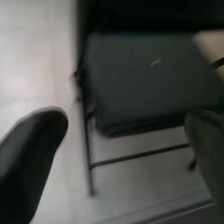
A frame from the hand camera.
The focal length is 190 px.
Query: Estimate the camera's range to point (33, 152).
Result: around 2.6 inches
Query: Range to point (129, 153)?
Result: around 32.3 inches
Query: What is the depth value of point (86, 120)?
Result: around 20.9 inches
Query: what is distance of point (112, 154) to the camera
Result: around 31.8 inches
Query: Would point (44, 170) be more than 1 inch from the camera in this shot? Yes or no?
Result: yes
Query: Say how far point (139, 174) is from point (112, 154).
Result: around 5.6 inches
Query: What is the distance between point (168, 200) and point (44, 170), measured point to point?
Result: around 32.0 inches
